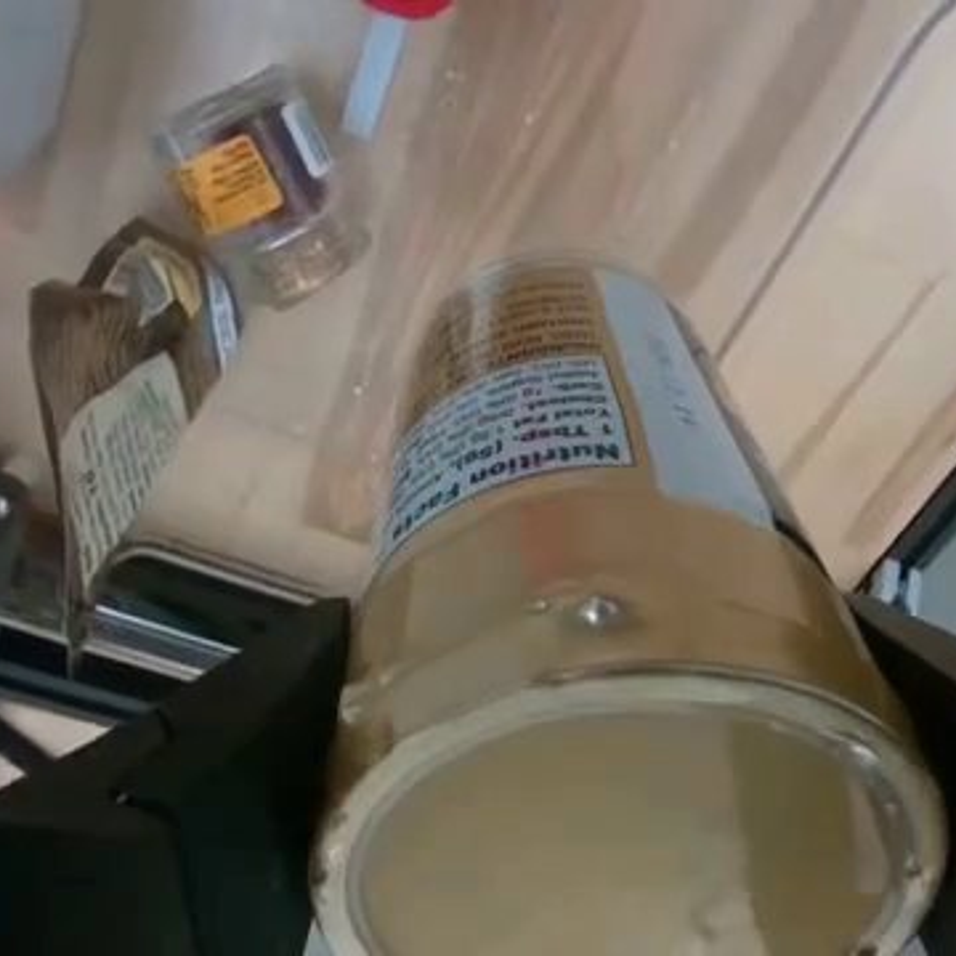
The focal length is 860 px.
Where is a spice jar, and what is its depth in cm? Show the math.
Location: (240, 144)
Endpoints: (201, 225), (332, 159)
Span in pixels = sqrt((332 - 201)**2 + (225 - 159)**2) = 147 px
Real span ~ 3.7 cm
Depth = focal length * real span / span in pixels = 860 * 3.7 / 147 = 21.6 cm
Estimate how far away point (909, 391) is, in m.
0.31
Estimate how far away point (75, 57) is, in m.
0.23
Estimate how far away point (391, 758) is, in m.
0.07
